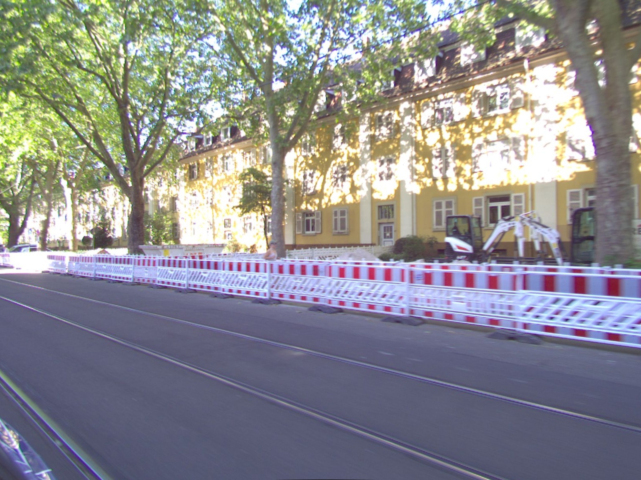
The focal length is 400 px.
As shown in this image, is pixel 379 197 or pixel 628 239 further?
pixel 379 197

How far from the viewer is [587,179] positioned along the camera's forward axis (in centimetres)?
1800

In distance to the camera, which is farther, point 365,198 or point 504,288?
point 365,198

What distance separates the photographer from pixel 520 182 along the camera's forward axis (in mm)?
19969

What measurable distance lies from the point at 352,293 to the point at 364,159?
56.8 ft

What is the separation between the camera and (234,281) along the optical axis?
45.6 feet

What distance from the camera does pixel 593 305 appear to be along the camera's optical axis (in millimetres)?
6949

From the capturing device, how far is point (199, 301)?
35.4 feet

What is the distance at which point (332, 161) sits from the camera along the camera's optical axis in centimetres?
2838

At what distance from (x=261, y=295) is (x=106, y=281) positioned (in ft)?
38.4

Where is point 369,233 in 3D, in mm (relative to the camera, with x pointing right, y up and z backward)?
(3239, 449, -26028)

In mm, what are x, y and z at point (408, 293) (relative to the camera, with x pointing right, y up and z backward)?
(2206, -1294, -9970)

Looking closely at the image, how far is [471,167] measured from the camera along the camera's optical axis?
21.6m

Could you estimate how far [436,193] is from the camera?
2310 cm

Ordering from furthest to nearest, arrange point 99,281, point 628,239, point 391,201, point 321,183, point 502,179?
point 321,183 → point 391,201 → point 502,179 → point 99,281 → point 628,239

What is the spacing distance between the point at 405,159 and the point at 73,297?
61.0ft

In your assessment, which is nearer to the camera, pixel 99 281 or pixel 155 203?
pixel 99 281

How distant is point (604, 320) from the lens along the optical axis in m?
6.82

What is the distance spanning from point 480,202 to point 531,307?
1491cm

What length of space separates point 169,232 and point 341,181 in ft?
85.0

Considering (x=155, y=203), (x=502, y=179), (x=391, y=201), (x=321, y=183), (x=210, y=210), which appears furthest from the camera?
(x=155, y=203)

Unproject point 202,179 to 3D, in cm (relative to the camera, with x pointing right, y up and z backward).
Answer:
(-1178, 595, -4011)

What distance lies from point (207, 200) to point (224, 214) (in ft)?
10.8
